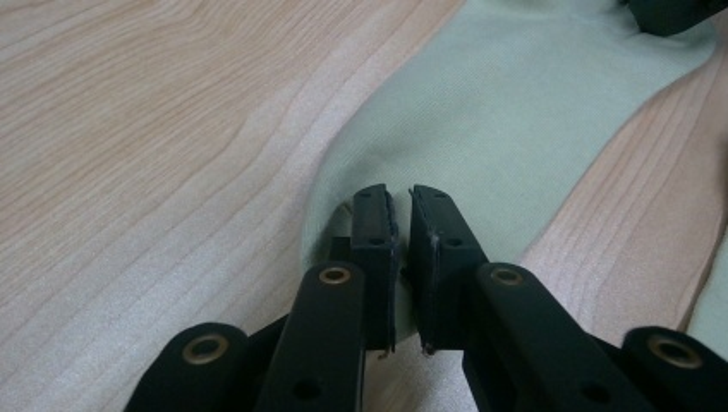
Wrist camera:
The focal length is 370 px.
From the look of it, the toe-end fabric at (481, 129) is 0.113 m from the camera.
Along the camera's viewing axis, the point at (629, 290) is 0.113 m out.
The point at (699, 275) appears at a camera distance of 0.117 m.
Along the camera's viewing axis, the point at (521, 98) is 0.120 m out.
The camera sees the point at (357, 74) at a depth of 0.135 m.
The depth of the point at (48, 160) is 0.115 m.
The estimated depth of the point at (23, 38) from the camera is 0.130 m.
The point at (69, 390) is at a depth of 0.093 m.
